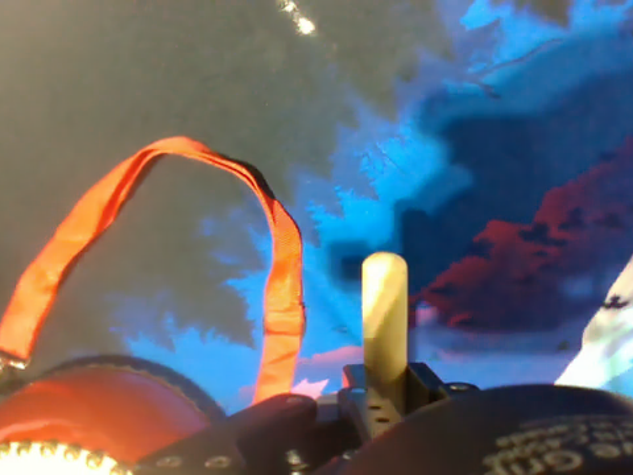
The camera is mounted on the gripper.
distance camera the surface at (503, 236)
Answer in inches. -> approximately 15 inches
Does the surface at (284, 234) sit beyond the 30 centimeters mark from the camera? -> yes
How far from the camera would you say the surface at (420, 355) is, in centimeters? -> approximately 41 centimeters
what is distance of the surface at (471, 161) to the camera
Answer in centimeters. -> approximately 38 centimeters
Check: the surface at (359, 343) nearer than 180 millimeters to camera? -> no
